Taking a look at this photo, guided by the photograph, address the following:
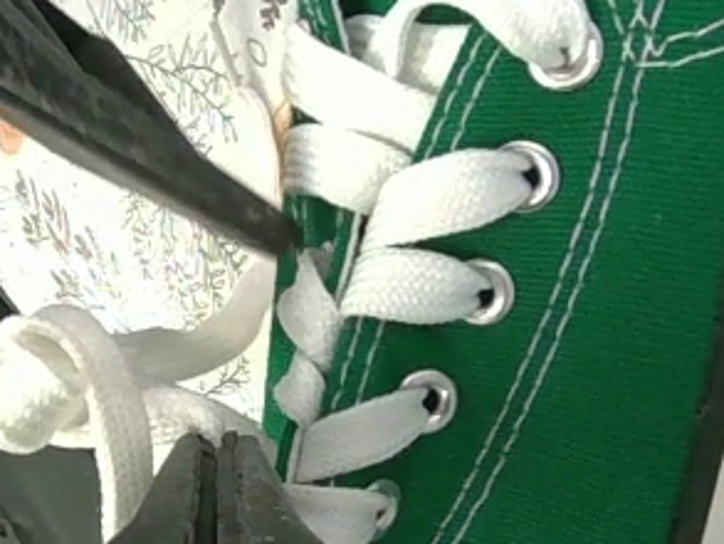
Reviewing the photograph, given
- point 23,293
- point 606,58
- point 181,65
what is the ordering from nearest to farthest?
1. point 606,58
2. point 181,65
3. point 23,293

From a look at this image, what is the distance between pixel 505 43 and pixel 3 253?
0.281 metres

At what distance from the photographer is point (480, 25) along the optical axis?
14.7cm

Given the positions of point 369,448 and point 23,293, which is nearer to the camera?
point 369,448

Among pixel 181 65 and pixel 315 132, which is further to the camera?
pixel 181 65

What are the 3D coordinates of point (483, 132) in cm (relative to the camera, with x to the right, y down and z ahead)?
(1.6, -1.9, 14.8)

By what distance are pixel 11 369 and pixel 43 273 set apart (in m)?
0.213

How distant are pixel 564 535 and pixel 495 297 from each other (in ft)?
0.113

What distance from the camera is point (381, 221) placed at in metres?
0.149

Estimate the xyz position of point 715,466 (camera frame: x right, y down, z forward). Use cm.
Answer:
(4.5, 2.5, 14.5)

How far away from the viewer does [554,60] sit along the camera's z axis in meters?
0.142

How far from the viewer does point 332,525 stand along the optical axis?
0.510 feet

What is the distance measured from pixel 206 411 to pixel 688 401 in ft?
0.215

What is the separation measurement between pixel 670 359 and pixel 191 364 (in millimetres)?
73

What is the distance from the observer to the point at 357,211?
0.533 ft

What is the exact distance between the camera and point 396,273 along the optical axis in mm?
149

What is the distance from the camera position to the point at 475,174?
14.4 centimetres

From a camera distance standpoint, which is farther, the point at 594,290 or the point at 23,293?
the point at 23,293

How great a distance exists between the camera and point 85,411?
0.147 metres

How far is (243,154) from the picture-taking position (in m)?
0.263

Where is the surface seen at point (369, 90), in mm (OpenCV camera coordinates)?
(1, -26, 155)

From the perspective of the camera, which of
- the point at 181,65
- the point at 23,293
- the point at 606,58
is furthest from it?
the point at 23,293

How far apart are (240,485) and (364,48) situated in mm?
74
